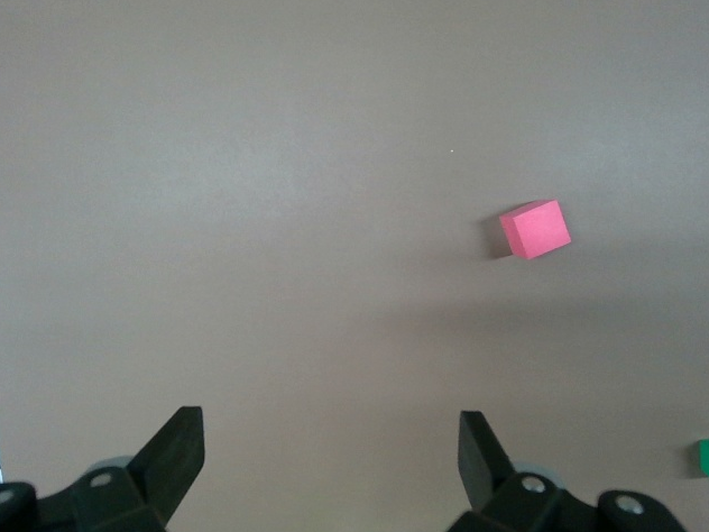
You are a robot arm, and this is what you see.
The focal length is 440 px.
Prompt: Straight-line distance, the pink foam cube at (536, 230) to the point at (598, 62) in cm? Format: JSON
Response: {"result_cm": 24.9}

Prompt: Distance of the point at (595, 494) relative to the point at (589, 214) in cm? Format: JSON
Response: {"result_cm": 43.3}

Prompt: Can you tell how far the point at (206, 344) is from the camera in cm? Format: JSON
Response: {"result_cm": 65.3}

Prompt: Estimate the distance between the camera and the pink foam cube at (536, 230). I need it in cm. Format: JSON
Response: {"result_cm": 55.5}

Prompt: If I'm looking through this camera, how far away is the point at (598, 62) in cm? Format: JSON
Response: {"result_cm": 58.0}

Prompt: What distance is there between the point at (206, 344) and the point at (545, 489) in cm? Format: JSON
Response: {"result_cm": 61.7}

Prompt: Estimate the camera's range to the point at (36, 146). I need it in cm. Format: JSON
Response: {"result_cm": 62.4}

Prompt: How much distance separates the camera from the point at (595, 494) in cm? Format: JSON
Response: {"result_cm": 66.2}

